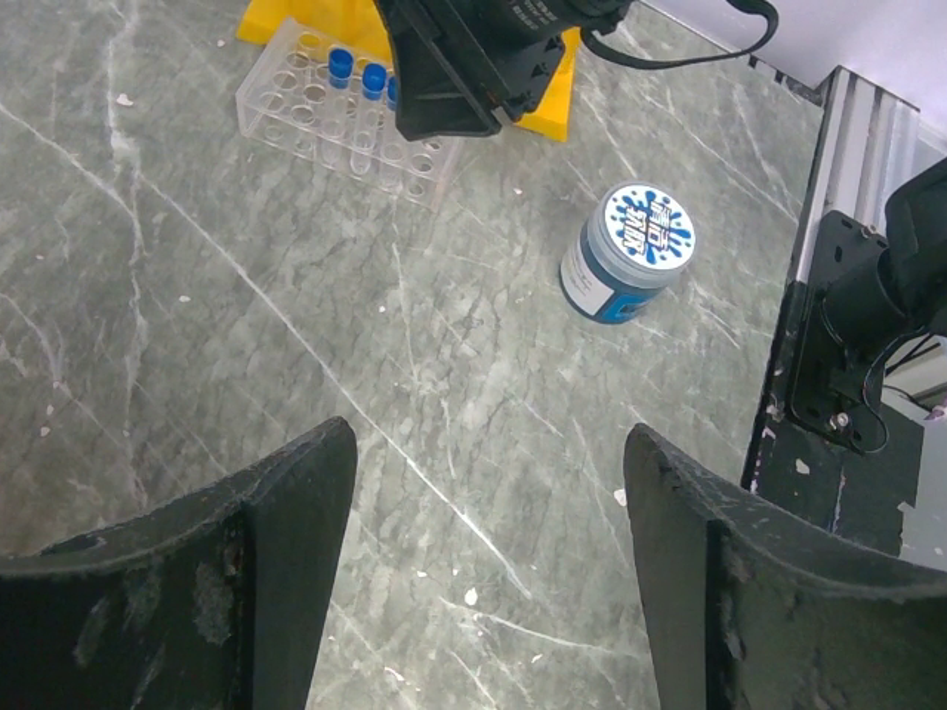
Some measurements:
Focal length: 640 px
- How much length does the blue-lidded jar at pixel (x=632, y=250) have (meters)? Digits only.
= 0.089
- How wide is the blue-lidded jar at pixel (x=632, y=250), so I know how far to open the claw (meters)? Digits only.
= 0.060
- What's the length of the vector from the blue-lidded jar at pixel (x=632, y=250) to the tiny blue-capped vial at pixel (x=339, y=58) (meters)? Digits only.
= 0.191
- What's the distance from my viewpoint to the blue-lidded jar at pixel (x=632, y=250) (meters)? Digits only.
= 0.363
